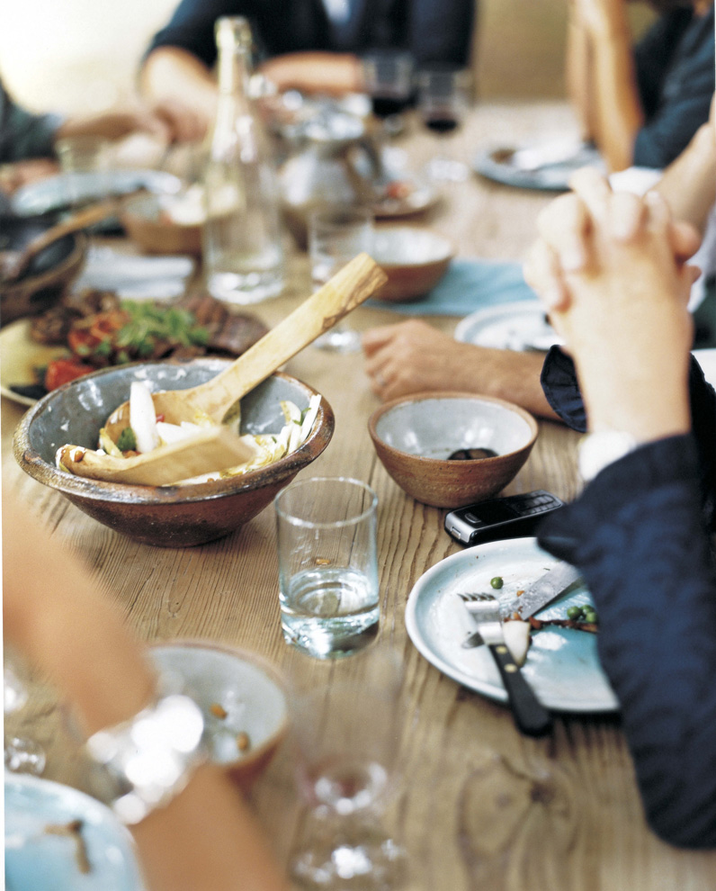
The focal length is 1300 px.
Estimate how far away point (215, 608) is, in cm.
92.3
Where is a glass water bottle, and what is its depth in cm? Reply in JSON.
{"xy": [240, 184], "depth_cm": 150.2}
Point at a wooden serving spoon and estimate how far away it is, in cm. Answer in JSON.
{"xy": [225, 391], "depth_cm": 105.5}
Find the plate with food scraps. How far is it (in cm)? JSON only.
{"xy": [548, 648], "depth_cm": 85.8}
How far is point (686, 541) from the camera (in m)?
0.761
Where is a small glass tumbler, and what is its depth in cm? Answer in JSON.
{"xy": [327, 565], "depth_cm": 91.3}
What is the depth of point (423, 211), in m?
1.785
